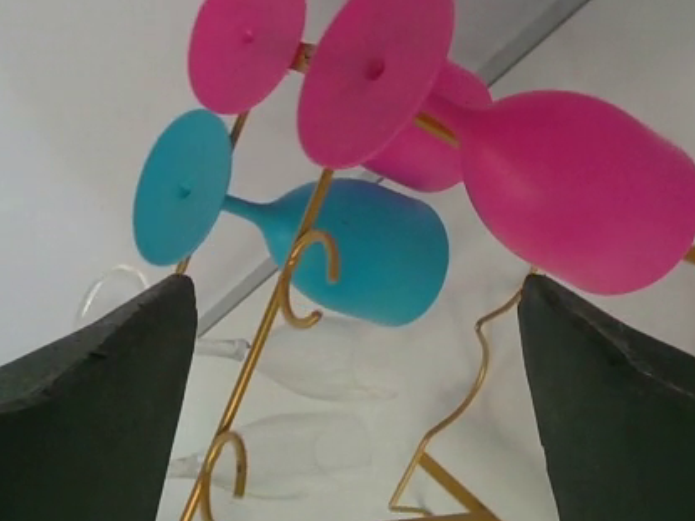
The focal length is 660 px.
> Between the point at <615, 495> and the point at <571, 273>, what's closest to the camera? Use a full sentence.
From the camera's viewpoint, the closer of the point at <615, 495> and the point at <571, 273> is the point at <615, 495>.
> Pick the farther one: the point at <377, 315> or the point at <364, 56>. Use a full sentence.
Seen from the camera, of the point at <377, 315> and the point at <364, 56> the further one is the point at <377, 315>.
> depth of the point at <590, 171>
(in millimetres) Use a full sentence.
As far as I can tell, the point at <590, 171> is 248 millimetres from the camera.
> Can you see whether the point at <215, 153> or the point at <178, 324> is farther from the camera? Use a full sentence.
Of the point at <215, 153> and the point at <178, 324>, the more remote from the camera is the point at <215, 153>.
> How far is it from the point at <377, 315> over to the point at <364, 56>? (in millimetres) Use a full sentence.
distance from the point at <377, 315> to the point at <364, 56> is roughly 196 millimetres
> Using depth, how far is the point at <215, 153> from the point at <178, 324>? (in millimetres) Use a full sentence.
Between the point at <215, 153> and the point at <178, 324>, the distance is 168 millimetres.
